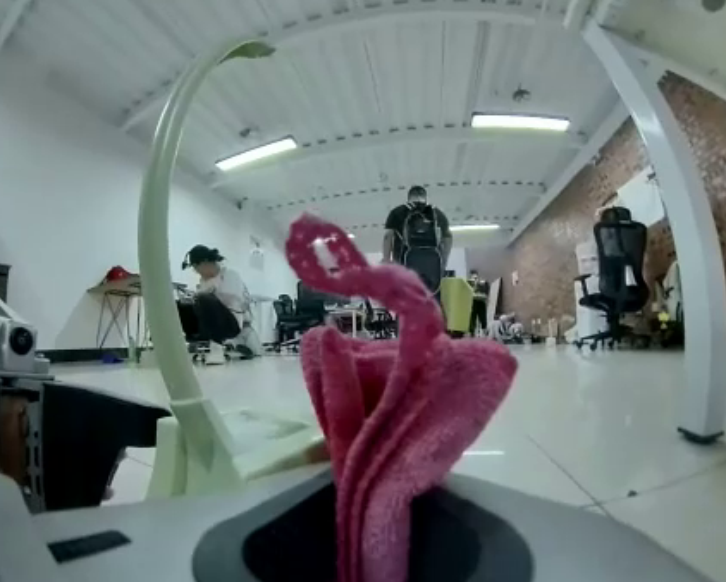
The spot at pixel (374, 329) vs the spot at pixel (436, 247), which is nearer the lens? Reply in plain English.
The spot at pixel (436, 247), I think.
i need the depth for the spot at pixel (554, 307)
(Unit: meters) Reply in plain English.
It's 3.99 meters away.
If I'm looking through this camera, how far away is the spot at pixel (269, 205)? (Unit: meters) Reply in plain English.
Its depth is about 5.29 meters.
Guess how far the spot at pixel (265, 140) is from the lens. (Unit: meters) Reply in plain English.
3.43 meters, roughly.
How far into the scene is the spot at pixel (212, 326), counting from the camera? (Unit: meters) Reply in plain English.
I'd say 1.77 meters.
